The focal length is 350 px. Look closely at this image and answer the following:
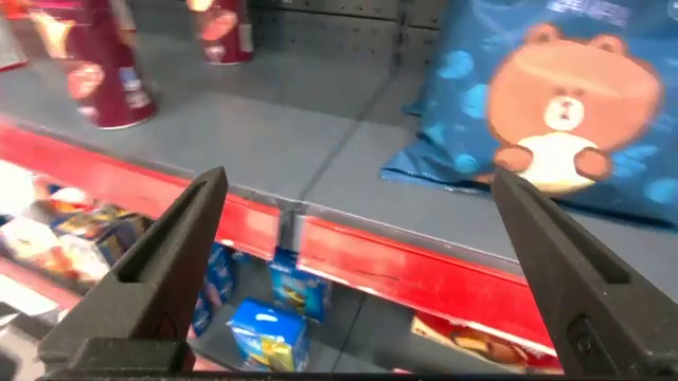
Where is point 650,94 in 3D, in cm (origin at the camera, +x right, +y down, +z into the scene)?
(18.2, -5.5, 20.0)

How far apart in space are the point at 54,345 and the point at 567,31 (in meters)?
0.27

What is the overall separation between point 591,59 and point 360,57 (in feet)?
1.02

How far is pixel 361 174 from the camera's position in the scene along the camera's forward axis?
0.927 ft

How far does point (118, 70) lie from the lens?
0.31 meters

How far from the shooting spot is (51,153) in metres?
0.32

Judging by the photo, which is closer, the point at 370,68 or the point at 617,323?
the point at 617,323

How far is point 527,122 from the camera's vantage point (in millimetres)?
231

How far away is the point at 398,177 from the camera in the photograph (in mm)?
276

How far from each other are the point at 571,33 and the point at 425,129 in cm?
10.7

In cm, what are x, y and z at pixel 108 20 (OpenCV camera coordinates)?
(-19.5, -14.4, 29.1)

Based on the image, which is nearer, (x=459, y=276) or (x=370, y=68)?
(x=459, y=276)

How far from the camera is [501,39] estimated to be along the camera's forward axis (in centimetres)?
22.0

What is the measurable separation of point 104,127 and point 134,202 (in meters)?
0.09

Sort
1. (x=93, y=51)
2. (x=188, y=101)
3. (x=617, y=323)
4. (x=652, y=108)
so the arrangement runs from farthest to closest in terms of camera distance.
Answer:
1. (x=188, y=101)
2. (x=93, y=51)
3. (x=652, y=108)
4. (x=617, y=323)

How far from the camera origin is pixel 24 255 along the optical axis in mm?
673

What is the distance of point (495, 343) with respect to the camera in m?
0.56

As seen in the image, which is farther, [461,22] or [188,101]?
[188,101]

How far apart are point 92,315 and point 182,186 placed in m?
0.23

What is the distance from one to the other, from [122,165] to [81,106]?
0.08 metres

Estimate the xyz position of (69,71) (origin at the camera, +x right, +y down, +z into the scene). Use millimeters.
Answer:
(-228, -101, 292)

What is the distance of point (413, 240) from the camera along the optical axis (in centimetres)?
23.1

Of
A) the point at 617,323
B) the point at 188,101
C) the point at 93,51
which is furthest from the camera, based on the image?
the point at 188,101
